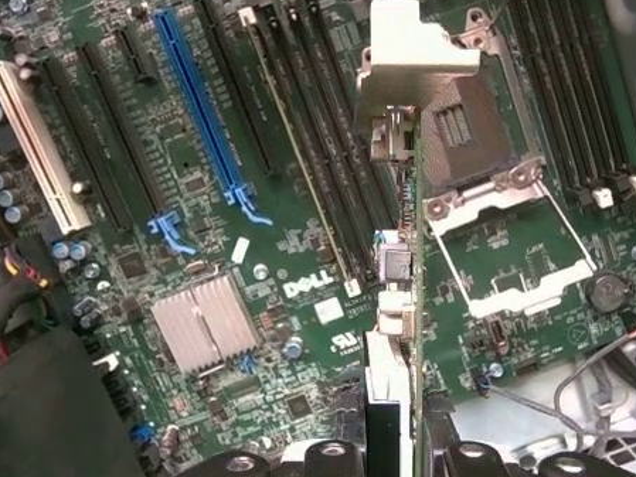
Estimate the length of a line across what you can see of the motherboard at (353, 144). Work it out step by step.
True size ≈ 30.7 cm
Endpoints: (47, 243), (614, 60)
Size in pixels = √((614 - 47)² + (243 - 60)²) = 596 px
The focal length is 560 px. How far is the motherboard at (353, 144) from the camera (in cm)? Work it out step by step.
Distance from the camera = focal length · true size / size in pixels = 560 · 30.7 / 596 = 28.8 cm
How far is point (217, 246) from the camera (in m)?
0.292
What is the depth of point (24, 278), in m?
0.237
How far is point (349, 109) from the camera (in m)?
0.280
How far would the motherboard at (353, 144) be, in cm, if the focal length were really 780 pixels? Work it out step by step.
Distance from the camera = focal length · true size / size in pixels = 780 · 30.7 / 596 = 40.2 cm
